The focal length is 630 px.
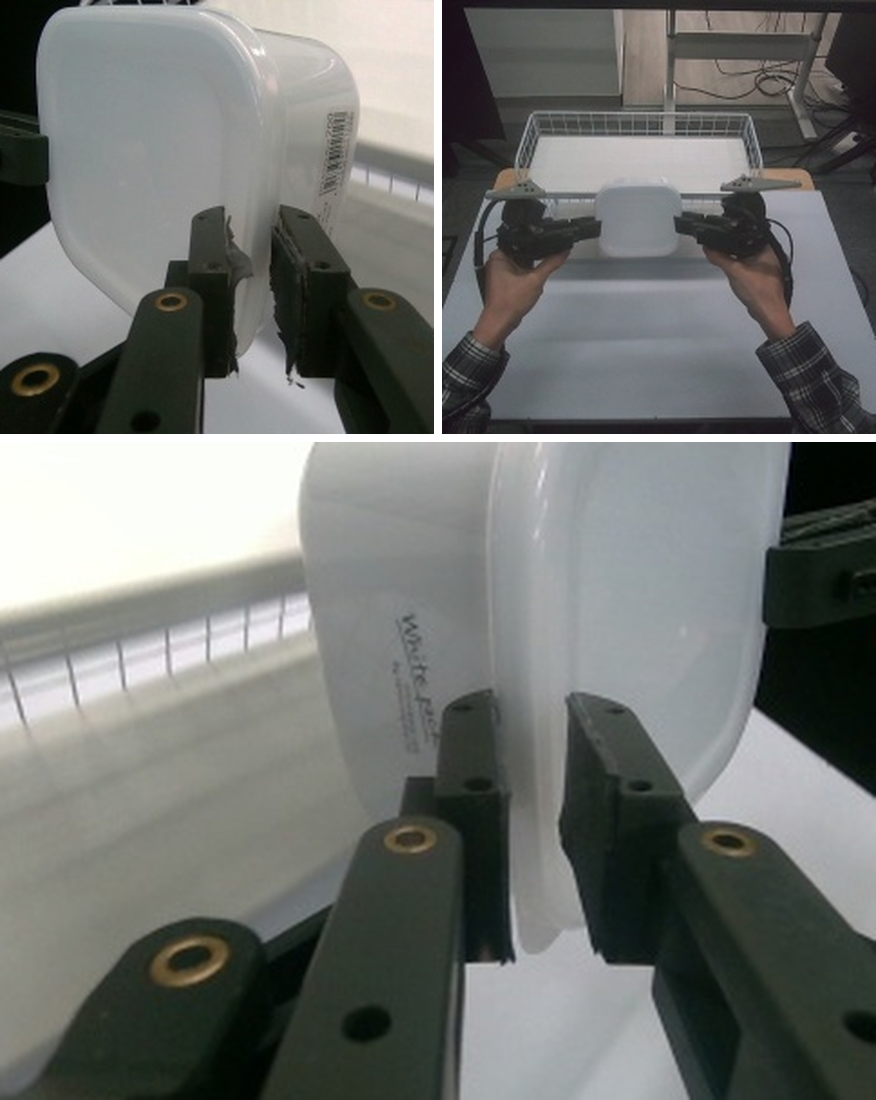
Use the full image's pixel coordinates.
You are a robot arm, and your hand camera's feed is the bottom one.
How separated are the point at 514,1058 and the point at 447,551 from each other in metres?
0.25

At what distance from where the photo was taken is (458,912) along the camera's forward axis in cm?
6.4

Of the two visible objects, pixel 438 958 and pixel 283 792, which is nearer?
pixel 438 958

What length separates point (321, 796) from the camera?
1.169 feet

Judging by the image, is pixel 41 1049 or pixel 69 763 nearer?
pixel 41 1049

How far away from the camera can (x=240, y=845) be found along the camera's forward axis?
1.061ft

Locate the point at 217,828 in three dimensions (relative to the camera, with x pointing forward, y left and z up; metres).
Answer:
(0.326, 0.110, -0.028)

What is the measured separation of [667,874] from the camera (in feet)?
0.26

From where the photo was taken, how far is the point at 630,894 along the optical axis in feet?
0.28

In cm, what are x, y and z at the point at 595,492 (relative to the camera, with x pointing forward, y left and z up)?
(13.3, -3.4, 6.0)

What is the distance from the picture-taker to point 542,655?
12.1 cm

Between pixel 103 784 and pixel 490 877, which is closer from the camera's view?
pixel 490 877

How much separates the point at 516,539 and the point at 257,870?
0.25 meters

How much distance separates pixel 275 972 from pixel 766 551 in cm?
17.1

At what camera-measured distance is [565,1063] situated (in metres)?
0.31

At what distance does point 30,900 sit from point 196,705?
0.14 meters

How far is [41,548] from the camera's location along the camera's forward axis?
1.339 feet
